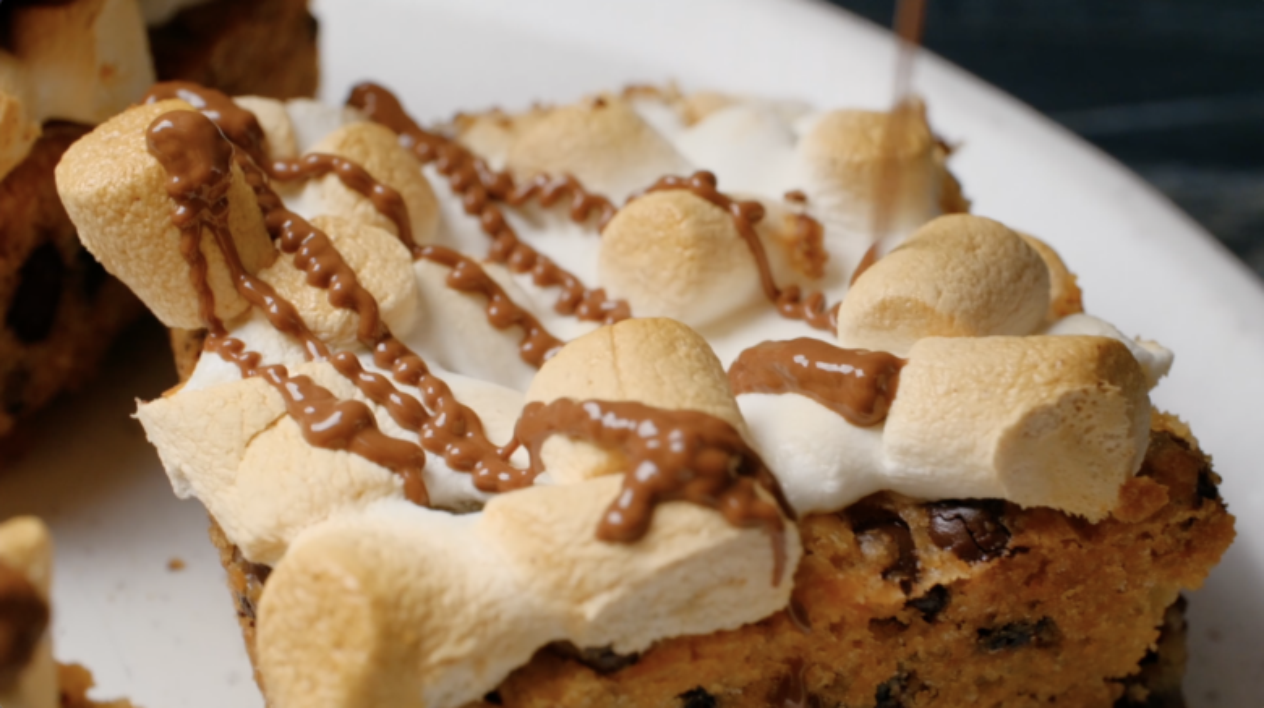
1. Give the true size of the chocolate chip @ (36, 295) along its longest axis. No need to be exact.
0.01 metres
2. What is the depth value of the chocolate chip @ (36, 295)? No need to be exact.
0.20 metres
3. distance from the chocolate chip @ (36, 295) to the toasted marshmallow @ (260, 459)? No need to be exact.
0.06 metres
